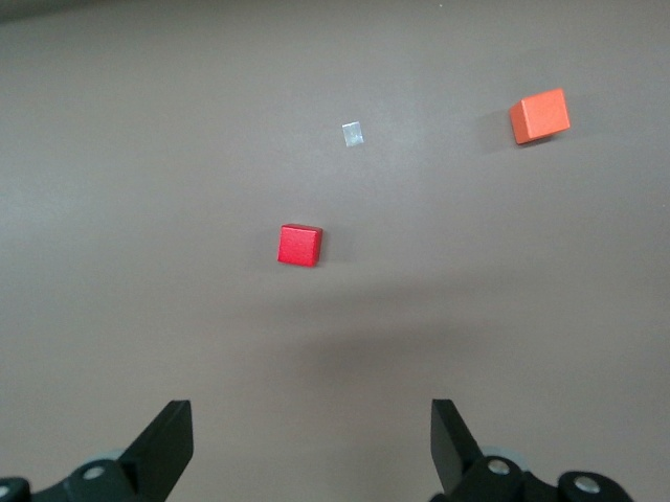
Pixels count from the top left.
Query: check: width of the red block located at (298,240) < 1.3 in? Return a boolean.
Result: False
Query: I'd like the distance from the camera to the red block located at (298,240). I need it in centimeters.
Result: ~53.4 cm.
